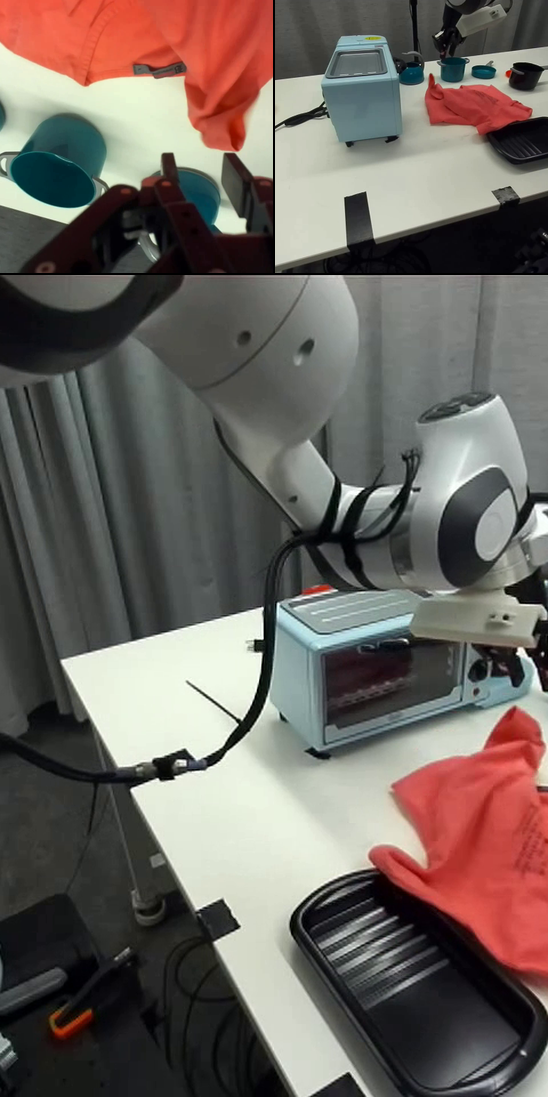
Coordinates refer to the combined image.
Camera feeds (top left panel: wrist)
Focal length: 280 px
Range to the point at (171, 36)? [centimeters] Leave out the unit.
24.8
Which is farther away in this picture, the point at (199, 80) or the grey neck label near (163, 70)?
grey neck label near (163, 70)
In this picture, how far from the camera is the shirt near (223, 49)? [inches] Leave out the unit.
9.6
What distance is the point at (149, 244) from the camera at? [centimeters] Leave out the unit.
36.7
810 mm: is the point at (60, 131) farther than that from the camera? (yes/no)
no
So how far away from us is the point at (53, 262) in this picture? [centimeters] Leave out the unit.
8.4
